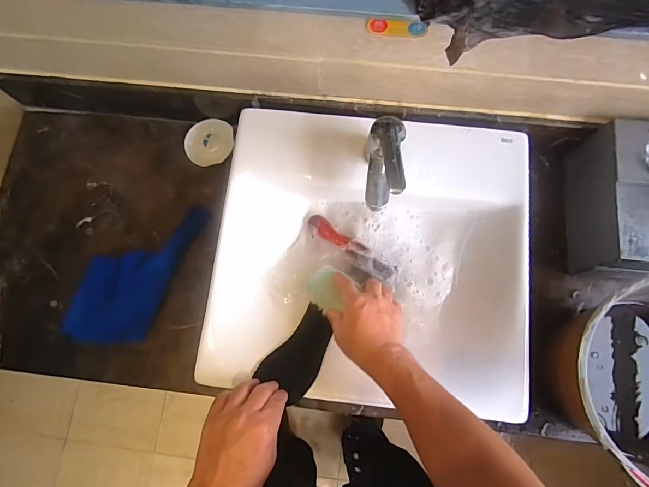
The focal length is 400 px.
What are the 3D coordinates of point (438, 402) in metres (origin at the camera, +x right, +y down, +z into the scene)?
(0.118, 0.164, 0.410)

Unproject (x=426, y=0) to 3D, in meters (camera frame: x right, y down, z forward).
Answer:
(0.113, -0.269, 0.439)

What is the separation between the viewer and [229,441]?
0.42 metres

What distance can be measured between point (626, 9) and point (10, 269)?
3.180 feet

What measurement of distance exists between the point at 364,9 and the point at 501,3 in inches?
5.89

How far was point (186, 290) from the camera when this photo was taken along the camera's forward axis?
2.297 ft

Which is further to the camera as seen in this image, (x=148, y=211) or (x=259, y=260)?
(x=148, y=211)

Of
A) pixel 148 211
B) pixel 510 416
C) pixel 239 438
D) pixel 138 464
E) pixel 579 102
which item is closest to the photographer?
pixel 239 438

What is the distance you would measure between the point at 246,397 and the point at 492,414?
33.1cm

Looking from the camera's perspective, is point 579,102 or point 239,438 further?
point 579,102

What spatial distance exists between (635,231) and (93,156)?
935 mm

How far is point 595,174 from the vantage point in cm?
64.2

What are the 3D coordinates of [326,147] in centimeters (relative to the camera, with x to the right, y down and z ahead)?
(0.3, -14.9, 61.6)

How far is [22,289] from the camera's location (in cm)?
71.0

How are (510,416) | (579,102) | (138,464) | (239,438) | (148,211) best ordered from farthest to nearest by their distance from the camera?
(138,464) > (148,211) > (579,102) > (510,416) > (239,438)

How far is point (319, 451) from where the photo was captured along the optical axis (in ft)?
4.01

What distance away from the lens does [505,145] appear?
61.1 cm

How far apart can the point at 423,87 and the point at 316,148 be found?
0.645 feet

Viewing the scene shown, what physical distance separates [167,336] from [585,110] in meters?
0.78

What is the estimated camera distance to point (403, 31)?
0.52 metres

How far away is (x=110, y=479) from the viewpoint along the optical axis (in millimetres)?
1291

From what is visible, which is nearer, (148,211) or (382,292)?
(382,292)

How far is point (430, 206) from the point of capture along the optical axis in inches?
25.63
